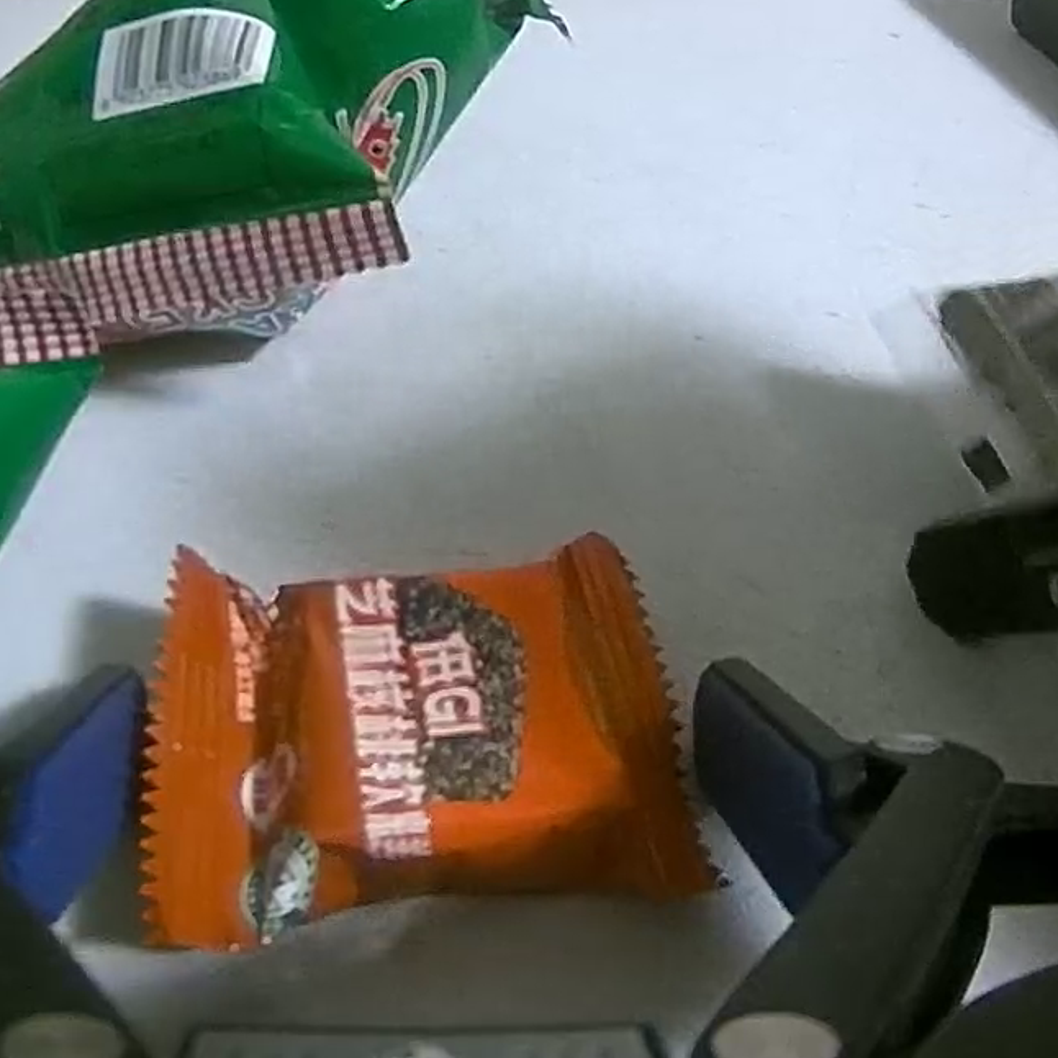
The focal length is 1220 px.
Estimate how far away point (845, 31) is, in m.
0.346
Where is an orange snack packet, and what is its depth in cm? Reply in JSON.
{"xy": [352, 741], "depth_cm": 13.3}
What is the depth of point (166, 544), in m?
0.191
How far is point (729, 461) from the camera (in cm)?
20.4
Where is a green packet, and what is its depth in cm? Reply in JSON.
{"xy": [217, 135], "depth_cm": 17.6}
